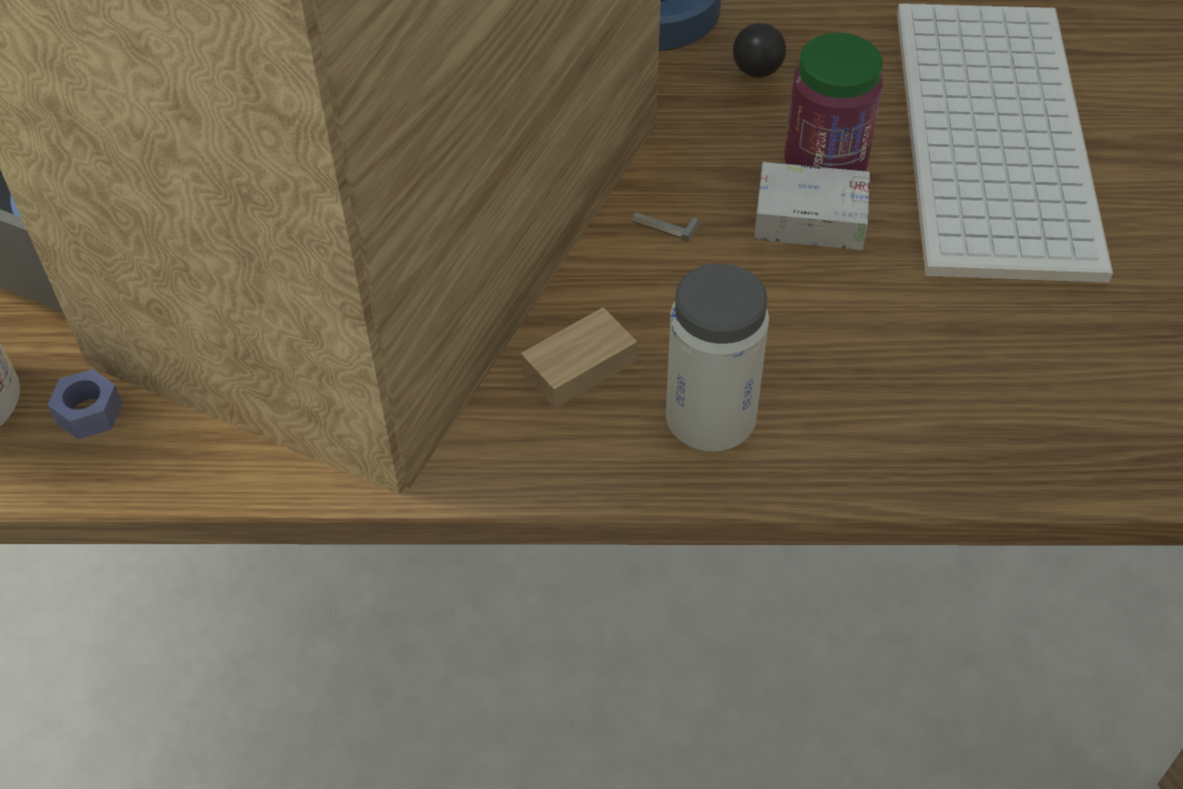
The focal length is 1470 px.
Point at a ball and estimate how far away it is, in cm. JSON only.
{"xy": [759, 50], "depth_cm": 116.5}
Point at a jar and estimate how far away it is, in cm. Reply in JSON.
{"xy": [835, 103], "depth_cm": 104.8}
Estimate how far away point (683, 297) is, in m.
0.882
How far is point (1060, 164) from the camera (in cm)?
110.6
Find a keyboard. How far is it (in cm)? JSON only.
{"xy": [998, 146], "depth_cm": 111.9}
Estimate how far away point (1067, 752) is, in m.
1.843
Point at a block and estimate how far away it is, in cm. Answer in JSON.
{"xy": [579, 358], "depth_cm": 98.8}
